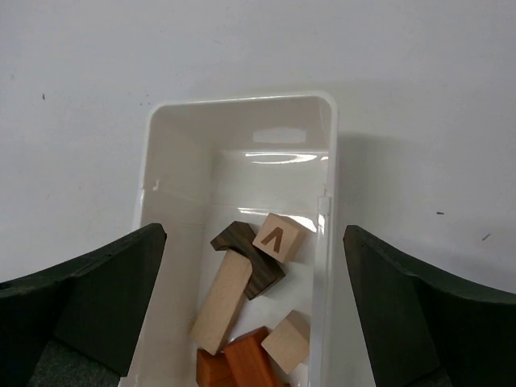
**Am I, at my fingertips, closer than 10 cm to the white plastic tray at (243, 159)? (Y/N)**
N

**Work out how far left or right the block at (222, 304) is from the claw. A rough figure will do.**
3 cm left

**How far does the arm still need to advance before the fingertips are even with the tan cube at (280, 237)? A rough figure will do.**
5 cm

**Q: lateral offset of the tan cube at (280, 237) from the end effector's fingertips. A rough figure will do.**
2 cm right

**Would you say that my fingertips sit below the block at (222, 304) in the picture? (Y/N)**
N

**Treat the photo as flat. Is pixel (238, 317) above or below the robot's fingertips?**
below

